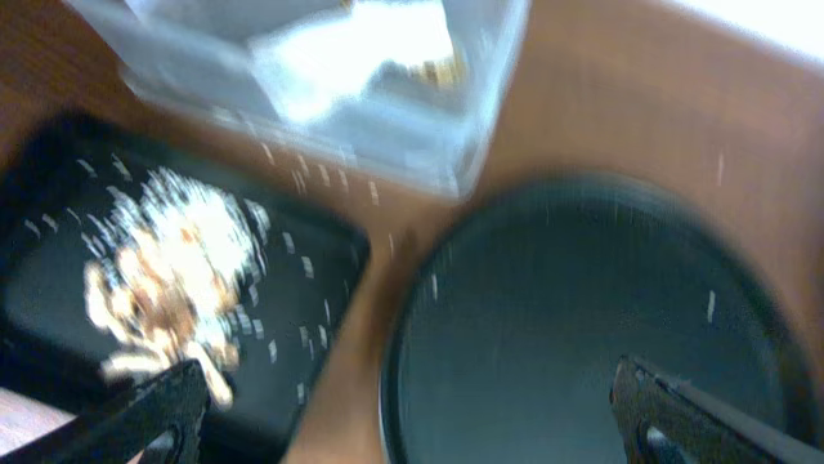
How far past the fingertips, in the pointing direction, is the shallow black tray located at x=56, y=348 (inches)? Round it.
6 in
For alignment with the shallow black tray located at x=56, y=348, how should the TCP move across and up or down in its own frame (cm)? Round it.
Left 26 cm, down 13 cm
